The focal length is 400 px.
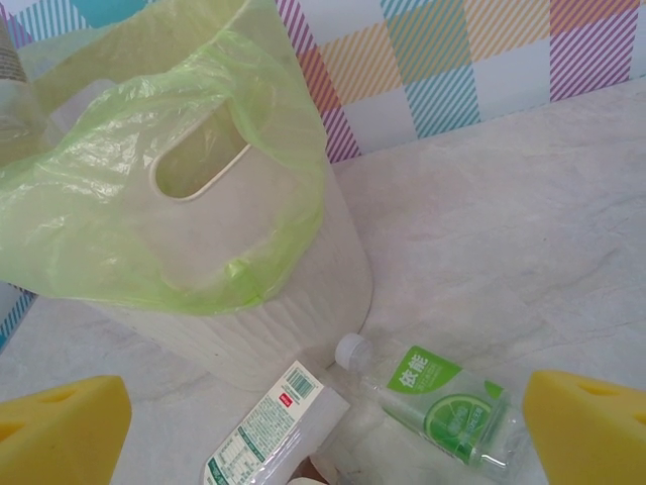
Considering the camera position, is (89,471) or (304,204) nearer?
(89,471)

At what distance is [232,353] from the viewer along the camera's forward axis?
1.062 ft

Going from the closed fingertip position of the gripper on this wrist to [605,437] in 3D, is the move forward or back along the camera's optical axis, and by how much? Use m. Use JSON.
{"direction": "back", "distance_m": 0.025}

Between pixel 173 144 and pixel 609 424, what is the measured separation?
0.181 metres

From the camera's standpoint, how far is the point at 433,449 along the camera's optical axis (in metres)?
0.311

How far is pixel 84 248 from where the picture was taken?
0.654 ft

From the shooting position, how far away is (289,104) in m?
0.233

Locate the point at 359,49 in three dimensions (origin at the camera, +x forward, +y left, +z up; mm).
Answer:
(495, -52, 244)

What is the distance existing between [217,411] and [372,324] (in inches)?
7.33

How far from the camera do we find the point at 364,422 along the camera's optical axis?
0.346 m

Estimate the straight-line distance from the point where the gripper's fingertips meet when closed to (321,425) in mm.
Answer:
264

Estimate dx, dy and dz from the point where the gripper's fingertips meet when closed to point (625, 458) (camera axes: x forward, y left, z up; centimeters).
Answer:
(-2.9, -4.9, 0.0)

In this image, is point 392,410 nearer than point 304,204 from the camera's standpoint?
No

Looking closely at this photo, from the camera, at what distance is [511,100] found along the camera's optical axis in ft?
1.711

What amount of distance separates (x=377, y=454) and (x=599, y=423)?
0.293 metres

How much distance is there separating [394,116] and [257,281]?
15.17 inches

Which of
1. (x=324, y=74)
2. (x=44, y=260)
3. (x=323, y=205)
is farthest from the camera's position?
(x=324, y=74)

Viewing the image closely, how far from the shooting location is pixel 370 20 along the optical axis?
1.538 ft

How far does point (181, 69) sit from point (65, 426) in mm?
163

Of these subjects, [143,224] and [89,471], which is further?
[143,224]

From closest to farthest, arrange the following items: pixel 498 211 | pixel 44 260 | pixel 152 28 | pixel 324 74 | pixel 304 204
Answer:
pixel 44 260, pixel 304 204, pixel 152 28, pixel 498 211, pixel 324 74

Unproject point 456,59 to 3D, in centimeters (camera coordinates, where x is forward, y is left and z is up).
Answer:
(49.2, -17.3, 23.1)

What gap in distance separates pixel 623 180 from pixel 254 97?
38.7 cm

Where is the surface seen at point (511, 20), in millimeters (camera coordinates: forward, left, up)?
(455, -223, 258)

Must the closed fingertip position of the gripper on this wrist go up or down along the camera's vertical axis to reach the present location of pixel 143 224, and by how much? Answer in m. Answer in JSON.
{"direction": "up", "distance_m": 0.045}

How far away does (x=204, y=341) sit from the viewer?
30.3 cm

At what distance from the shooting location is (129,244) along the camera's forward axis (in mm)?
206
